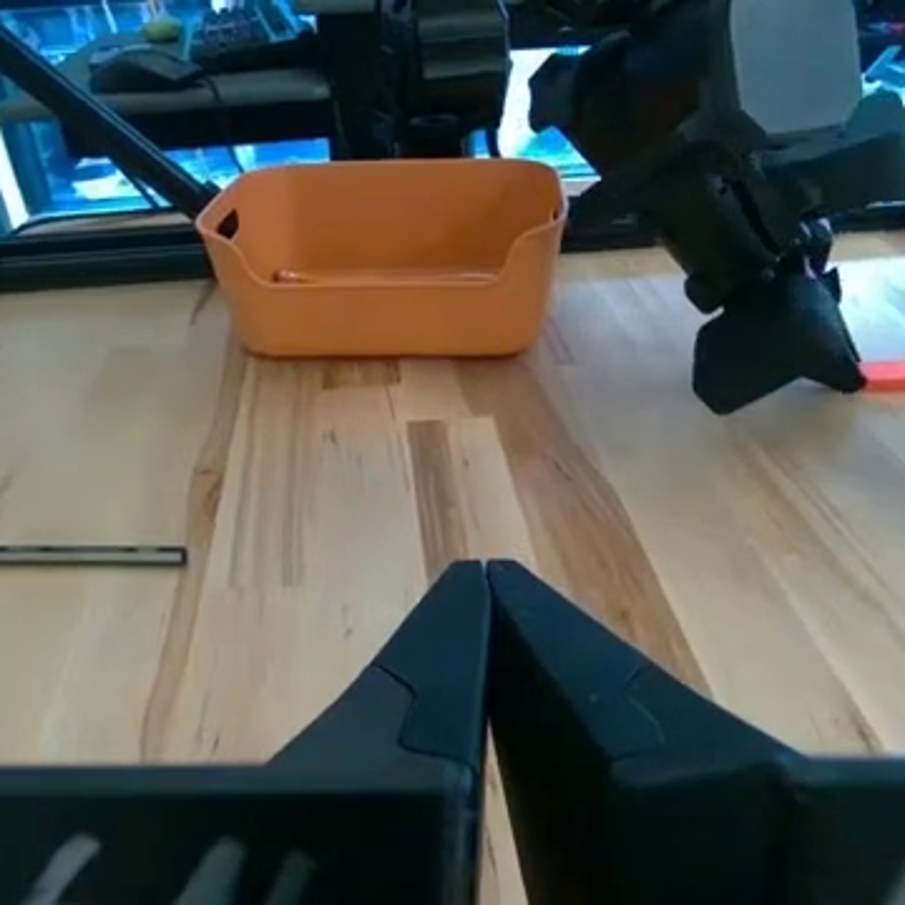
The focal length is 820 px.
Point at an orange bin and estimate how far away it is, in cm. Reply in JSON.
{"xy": [380, 255], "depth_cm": 56.5}
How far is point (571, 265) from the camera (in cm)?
58.9
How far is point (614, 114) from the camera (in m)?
0.371
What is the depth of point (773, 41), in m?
0.306
